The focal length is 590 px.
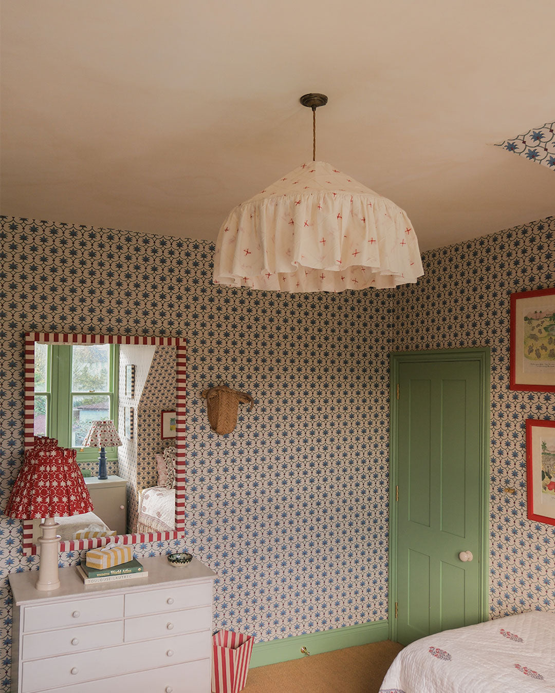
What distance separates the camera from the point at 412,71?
168 centimetres

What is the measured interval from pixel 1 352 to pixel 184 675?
6.40 feet

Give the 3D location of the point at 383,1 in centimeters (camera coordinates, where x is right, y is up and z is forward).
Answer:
(25, 81, 138)

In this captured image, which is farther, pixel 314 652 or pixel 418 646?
pixel 314 652

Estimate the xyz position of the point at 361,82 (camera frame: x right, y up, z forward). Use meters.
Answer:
(0.25, 0.78, 1.74)

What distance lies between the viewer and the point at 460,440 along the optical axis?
370cm

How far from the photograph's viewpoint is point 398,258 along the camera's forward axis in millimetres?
1570

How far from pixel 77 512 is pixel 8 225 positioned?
159cm

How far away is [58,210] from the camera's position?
307 centimetres

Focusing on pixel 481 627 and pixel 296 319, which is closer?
pixel 481 627

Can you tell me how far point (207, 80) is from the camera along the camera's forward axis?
174 centimetres

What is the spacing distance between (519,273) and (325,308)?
1.31 metres

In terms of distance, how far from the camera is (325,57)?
1.62 m

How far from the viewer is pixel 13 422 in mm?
3158

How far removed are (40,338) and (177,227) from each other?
982mm

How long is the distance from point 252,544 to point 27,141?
2716 millimetres

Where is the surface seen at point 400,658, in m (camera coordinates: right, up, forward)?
(0.59, -1.51, 2.84)

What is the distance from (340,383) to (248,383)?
71 centimetres

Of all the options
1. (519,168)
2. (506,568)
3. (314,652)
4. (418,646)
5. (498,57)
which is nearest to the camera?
(498,57)

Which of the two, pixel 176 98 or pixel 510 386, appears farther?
pixel 510 386

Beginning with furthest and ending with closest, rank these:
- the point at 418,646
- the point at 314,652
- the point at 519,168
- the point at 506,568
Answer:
1. the point at 314,652
2. the point at 506,568
3. the point at 418,646
4. the point at 519,168

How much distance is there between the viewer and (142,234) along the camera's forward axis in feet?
11.6

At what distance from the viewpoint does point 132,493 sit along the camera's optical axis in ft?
11.1
